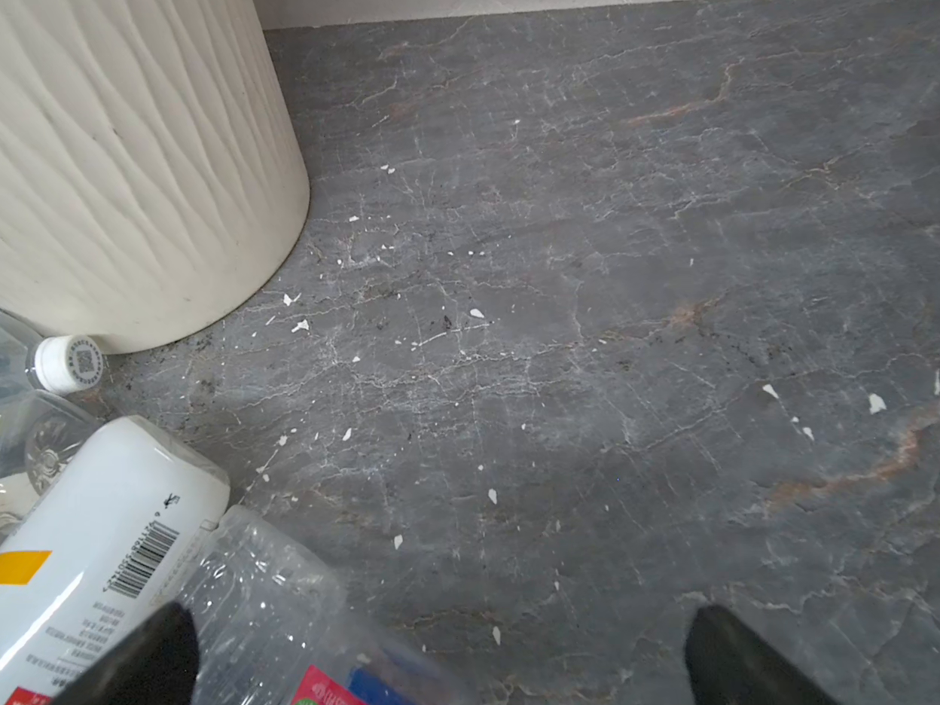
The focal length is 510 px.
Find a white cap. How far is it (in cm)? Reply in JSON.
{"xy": [66, 357], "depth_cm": 27.5}
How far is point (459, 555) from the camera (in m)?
0.238
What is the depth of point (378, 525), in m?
0.250
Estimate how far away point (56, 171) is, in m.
0.222
